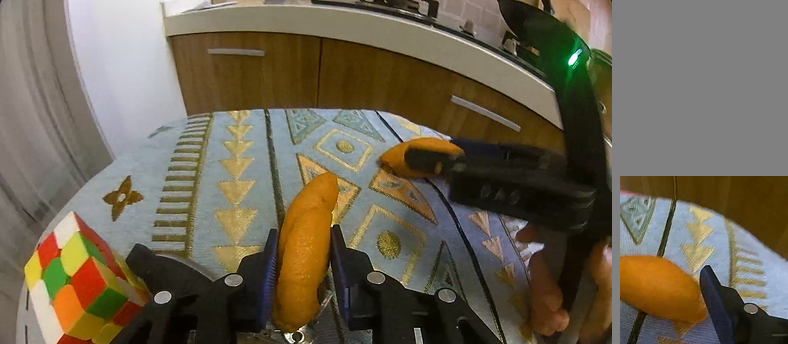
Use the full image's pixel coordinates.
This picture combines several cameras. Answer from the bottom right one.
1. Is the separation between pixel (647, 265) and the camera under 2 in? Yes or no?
no
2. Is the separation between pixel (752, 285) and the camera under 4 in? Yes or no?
no
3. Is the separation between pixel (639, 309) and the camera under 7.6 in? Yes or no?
yes
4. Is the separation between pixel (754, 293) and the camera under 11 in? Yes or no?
yes
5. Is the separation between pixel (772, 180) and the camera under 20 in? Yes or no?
yes
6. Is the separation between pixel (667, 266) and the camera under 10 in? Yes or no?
yes
